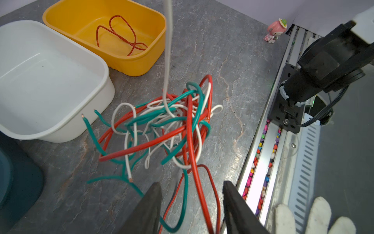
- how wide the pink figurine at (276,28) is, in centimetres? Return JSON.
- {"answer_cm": 4.2}
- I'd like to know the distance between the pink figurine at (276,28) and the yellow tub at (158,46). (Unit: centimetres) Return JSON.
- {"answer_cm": 34.6}
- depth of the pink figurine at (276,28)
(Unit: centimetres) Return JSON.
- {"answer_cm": 38.2}
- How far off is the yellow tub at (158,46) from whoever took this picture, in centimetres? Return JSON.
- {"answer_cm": 29.8}
